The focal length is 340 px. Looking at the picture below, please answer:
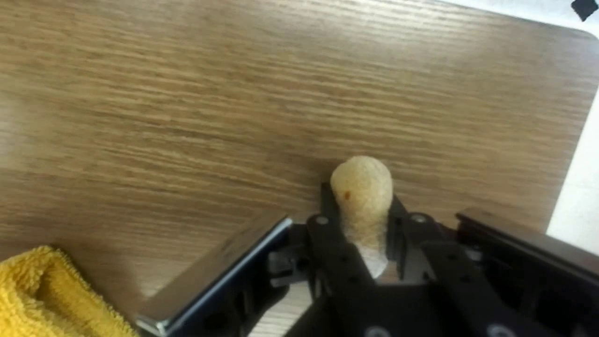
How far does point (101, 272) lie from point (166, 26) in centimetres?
13.0

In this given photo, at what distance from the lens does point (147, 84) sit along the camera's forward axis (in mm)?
163

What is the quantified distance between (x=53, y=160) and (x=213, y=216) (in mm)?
81

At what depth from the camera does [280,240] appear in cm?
12.5

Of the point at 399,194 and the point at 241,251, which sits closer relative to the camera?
the point at 241,251

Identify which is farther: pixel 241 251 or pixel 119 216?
pixel 119 216

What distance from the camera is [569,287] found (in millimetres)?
94

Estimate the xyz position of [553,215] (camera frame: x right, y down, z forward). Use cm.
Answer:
(14.4, 2.6, 19.5)

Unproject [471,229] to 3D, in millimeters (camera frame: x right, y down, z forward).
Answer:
(63, 22, 127)

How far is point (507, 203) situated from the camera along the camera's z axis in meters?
0.192

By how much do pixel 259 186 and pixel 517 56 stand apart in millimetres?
145

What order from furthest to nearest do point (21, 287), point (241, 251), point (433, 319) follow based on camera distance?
point (21, 287) → point (241, 251) → point (433, 319)

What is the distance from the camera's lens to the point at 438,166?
0.184 meters

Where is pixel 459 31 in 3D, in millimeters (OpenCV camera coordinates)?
(77, -67, 167)

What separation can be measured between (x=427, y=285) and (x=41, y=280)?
17.1cm

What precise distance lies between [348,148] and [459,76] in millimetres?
66

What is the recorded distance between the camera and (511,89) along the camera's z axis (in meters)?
0.176

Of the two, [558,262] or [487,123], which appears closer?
[558,262]

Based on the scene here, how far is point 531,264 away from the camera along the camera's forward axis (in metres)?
0.104

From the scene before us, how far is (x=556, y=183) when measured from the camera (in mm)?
190

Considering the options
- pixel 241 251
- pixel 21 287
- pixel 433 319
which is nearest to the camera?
pixel 433 319

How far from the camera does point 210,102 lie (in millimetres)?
167

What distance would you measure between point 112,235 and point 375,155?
0.470 feet
